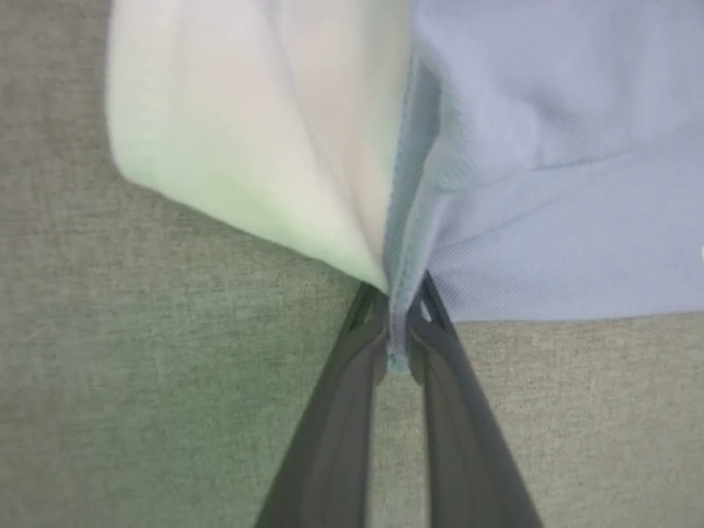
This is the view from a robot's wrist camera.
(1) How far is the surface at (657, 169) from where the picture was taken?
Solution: 0.099 m
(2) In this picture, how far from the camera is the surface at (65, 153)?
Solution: 0.084 m
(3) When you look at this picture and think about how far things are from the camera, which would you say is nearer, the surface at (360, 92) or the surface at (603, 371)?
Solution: the surface at (360, 92)
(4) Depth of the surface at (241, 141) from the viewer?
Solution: 0.084 m
